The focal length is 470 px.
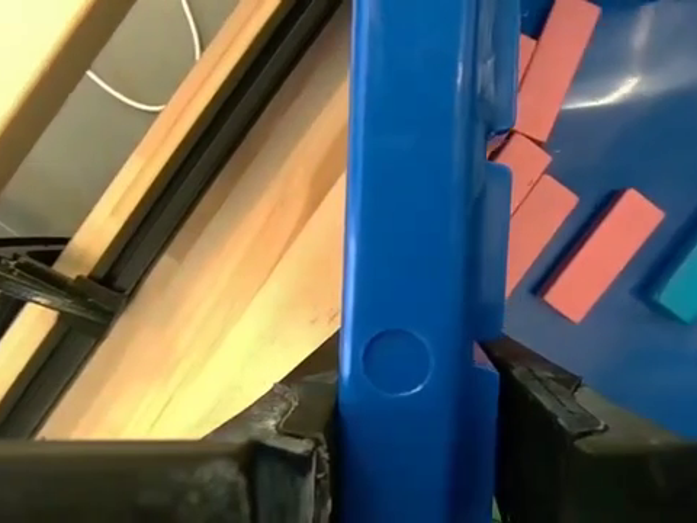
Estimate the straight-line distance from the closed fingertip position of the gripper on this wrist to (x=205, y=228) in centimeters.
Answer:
15.1

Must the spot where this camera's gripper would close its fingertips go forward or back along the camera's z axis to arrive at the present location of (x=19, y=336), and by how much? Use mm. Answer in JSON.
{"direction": "forward", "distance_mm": 114}

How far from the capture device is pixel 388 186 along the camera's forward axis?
0.075m

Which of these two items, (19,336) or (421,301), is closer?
(421,301)

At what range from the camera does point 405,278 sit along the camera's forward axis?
0.075 meters

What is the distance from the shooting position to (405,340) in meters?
0.074

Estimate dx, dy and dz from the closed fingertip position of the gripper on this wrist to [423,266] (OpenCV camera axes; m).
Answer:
(-0.004, -0.019, -0.034)

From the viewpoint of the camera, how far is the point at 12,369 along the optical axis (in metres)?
0.223

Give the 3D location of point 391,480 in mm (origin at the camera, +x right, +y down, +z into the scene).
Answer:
(7, 34, 73)

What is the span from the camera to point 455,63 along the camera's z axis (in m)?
0.075

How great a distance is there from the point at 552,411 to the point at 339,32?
0.210 meters

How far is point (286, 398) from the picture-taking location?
2.73 inches

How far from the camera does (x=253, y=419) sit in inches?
2.51

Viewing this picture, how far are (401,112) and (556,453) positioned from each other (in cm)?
5.6

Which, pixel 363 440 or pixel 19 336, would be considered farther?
pixel 19 336

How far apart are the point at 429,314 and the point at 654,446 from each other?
0.036 m

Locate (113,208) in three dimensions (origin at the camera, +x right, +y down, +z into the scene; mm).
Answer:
(-103, -23, 213)

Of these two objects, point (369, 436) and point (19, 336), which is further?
point (19, 336)

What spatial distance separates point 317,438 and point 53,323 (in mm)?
207

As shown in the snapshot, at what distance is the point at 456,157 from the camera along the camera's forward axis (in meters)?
0.075

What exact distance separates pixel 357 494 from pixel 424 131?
59mm

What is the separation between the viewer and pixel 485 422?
0.263 feet

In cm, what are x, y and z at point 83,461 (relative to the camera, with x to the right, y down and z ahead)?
(-2.0, 1.5, 3.6)
